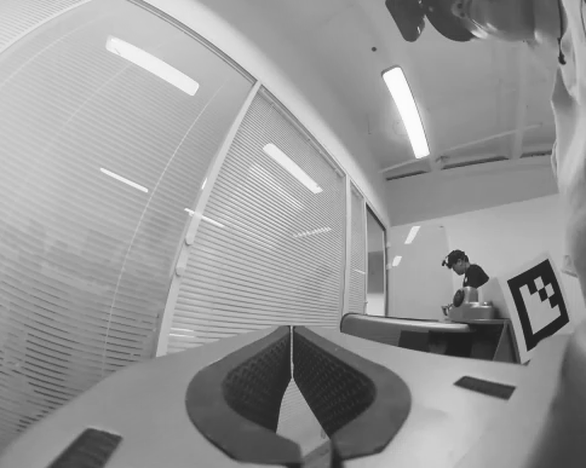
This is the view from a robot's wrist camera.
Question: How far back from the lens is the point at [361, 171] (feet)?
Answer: 6.9ft

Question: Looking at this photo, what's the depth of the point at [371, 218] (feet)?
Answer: 7.2ft

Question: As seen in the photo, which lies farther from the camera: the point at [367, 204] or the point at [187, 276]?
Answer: the point at [367, 204]

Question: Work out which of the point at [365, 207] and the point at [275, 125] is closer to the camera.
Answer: the point at [275, 125]

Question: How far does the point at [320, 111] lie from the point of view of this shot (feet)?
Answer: 5.2ft

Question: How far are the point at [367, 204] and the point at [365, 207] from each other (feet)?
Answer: 0.5ft

